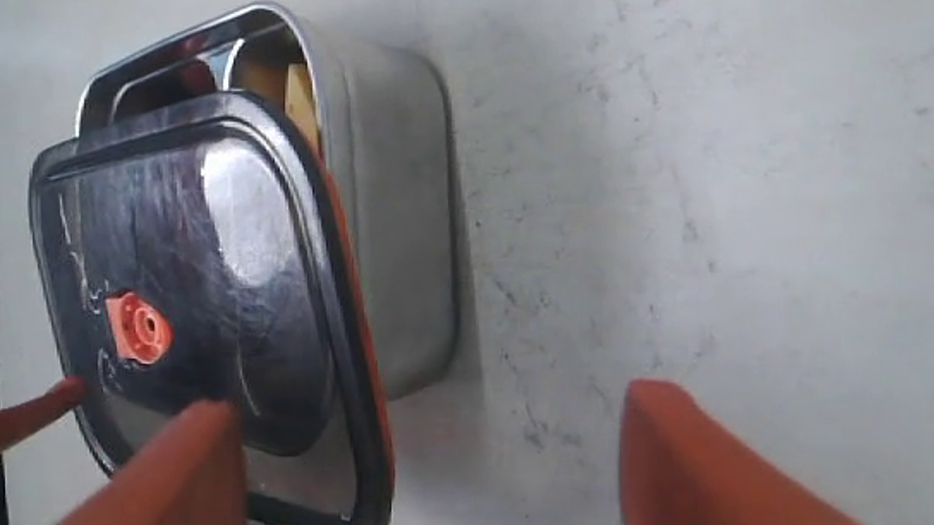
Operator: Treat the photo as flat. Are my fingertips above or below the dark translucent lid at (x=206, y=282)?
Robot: The fingertips appear below the dark translucent lid at (x=206, y=282) in the photo.
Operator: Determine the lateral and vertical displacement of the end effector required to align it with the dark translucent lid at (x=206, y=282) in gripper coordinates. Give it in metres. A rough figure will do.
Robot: Shift 0.07 m to the left and 0.03 m down.
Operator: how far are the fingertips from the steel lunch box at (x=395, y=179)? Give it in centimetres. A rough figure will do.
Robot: approx 17 cm
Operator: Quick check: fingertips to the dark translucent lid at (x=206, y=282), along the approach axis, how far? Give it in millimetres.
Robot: I'd say 141 mm.
